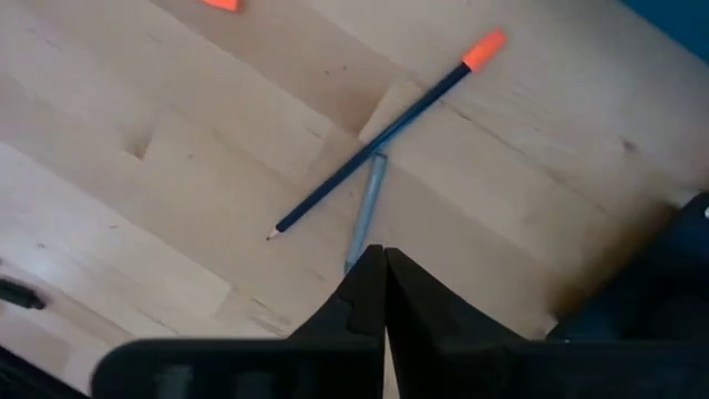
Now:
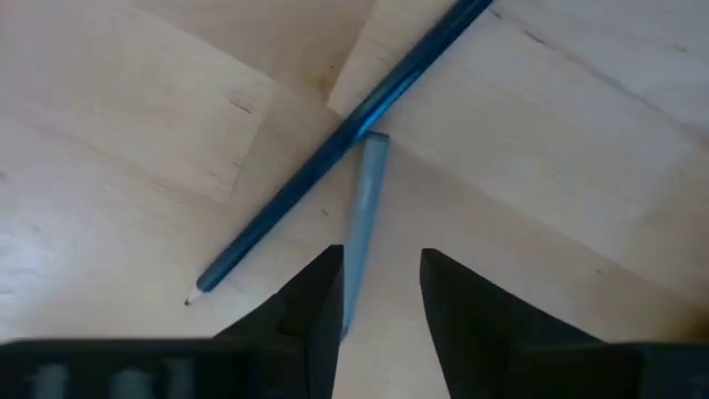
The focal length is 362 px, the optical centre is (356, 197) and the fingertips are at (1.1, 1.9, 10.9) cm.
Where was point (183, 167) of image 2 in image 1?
[280, 163]
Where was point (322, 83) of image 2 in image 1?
[355, 128]
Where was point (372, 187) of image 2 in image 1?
[377, 182]
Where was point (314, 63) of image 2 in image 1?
[353, 117]
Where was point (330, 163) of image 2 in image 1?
[356, 166]
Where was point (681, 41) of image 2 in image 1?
[537, 125]
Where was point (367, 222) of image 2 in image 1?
[372, 201]
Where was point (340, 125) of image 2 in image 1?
[363, 148]
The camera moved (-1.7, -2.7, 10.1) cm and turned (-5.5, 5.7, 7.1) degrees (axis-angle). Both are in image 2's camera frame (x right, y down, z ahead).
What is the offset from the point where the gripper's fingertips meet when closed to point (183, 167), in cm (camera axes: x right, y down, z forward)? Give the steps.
Match in image 1: (280, 163)
Lens distortion: small
Without the rotation = (280, 163) rotated by (5.5, -5.7, -7.1) degrees = (234, 139)
Shift in x = 234 - 183 = 51 px
Pixels from centre = 234 - 356 = -122 px
Depth = (focal length * move right - pixels from centre * move ahead) / shift = (362 * (-1.7) - (-122) * 10.1) / 51 = (-615.4 - (-1232.2)) / 51 = 616.8 / 51 = 12.1 cm
Right of the camera = (x - centre x) * depth / focal length = (183 - 356) * 12.1 / 362 = -5.8 cm
Down from the camera = (y - centre y) * depth / focal length = (167 - 197) * 12.1 / 362 = -1.0 cm
From the fingertips = (right, down, depth) - fingertips = (-5.8, -1.0, 12.1) - (1.1, 1.9, 10.9) = (-6.9, -2.9, 1.2) cm
Between the fingers? no
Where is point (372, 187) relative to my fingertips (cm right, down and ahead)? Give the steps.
Match in image 1: (377, 182)
Lens distortion: small
Without the rotation = (377, 182) rotated by (5.5, -5.7, -7.1) degrees = (337, 147)
Shift in y = 147 - 187 = -40 px
Pixels from centre = 147 - 197 = -50 px
Depth = (focal length * move down - pixels from centre * move ahead) / shift = (362 * (-2.7) - (-50) * 10.1) / (-40) = (-977.4 - (-505)) / (-40) = -472.4 / (-40) = 11.8 cm
Right of the camera = (x - centre x) * depth / focal length = (372 - 356) * 11.8 / 362 = 0.5 cm
Down from the camera = (y - centre y) * depth / focal length = (187 - 197) * 11.8 / 362 = -0.3 cm
From the fingertips = (right, down, depth) - fingertips = (0.5, -0.3, 11.8) - (1.1, 1.9, 10.9) = (-0.6, -2.2, 0.9) cm
Between the fingers? no
